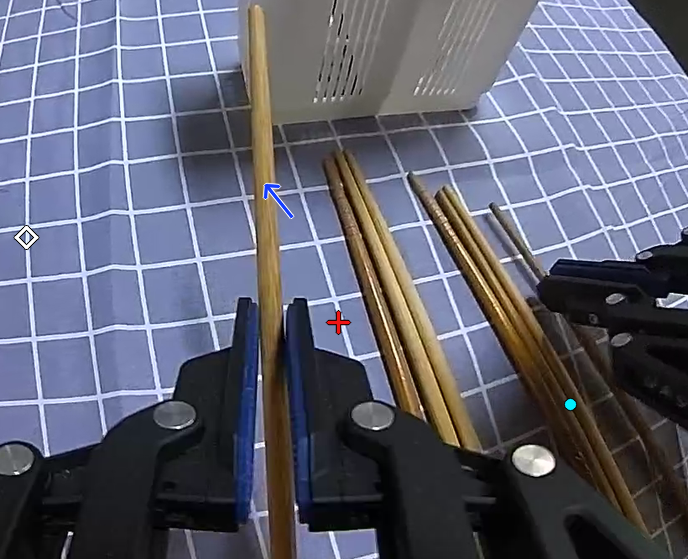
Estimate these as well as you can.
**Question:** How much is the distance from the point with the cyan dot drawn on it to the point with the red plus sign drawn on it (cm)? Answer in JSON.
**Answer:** {"answer_cm": 11.9}

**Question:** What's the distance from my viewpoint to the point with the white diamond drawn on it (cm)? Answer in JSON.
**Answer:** {"answer_cm": 20.5}

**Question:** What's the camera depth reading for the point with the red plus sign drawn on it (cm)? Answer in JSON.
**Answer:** {"answer_cm": 22.1}

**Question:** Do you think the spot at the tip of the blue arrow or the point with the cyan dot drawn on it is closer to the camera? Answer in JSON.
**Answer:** {"answer": "spot at the tip of the blue arrow"}

